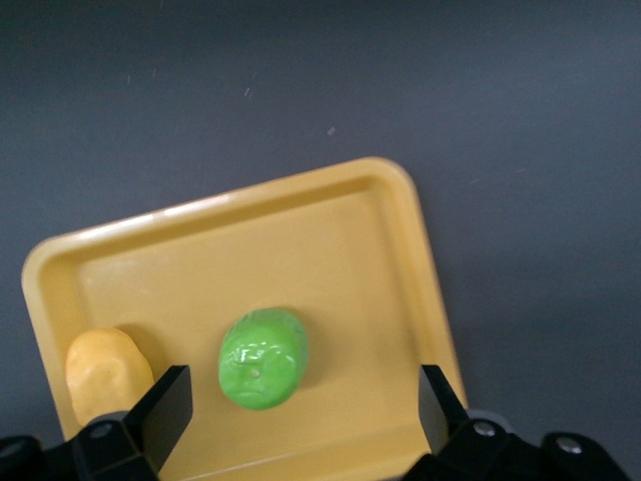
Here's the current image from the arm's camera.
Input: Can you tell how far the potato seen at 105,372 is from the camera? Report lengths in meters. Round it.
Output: It's about 0.29 m away.
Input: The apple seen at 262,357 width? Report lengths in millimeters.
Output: Close to 67 mm.
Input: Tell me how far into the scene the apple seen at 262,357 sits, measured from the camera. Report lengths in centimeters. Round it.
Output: 28 cm, roughly.
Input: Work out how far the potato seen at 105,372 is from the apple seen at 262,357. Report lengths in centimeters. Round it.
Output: My estimate is 13 cm.
